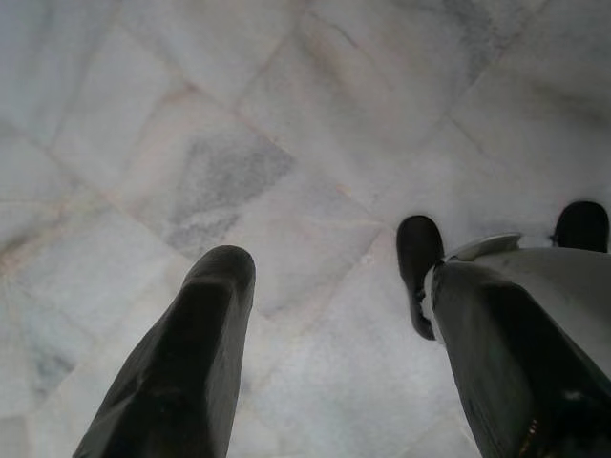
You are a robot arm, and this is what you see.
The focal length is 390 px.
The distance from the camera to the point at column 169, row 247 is 68.5 cm.
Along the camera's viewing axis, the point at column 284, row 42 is 63.1 cm out.
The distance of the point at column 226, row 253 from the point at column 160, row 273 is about 64.7 cm.
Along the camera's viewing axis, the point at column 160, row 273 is 69.0 cm out.
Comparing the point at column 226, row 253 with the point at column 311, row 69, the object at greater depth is the point at column 311, row 69.
